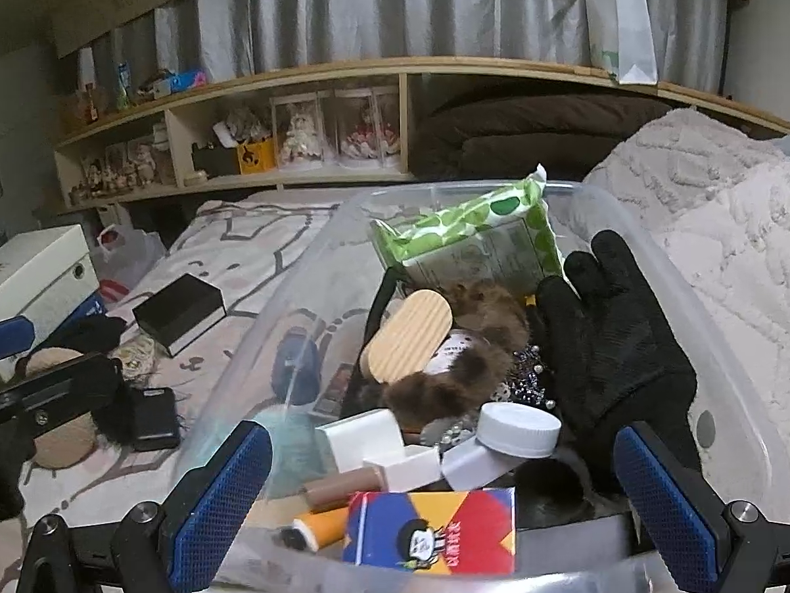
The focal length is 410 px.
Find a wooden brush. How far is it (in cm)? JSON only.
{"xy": [405, 343], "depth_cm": 31.1}
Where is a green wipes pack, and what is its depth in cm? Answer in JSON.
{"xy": [474, 244], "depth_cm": 35.5}
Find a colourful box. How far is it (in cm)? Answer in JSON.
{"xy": [432, 527], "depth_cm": 18.0}
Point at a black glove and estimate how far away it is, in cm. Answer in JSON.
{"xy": [612, 343], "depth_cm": 23.2}
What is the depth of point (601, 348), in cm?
24.0
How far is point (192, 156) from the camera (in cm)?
98.8
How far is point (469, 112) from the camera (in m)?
0.799
